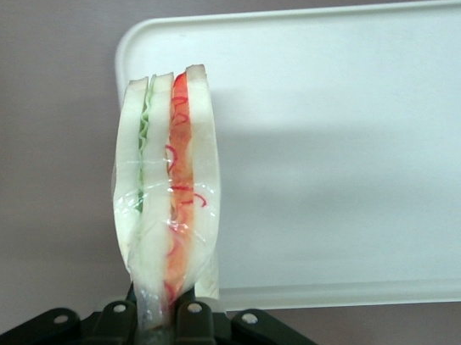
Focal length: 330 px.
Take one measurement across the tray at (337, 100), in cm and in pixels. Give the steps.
True size ≈ 27.1 cm
Opposite edges: (287, 11), (299, 306)
Apparent size = √((299 − 287)² + (306 − 11)²) = 295 px
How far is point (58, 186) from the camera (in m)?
0.300
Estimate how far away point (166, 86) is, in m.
0.183
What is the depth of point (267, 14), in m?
0.254
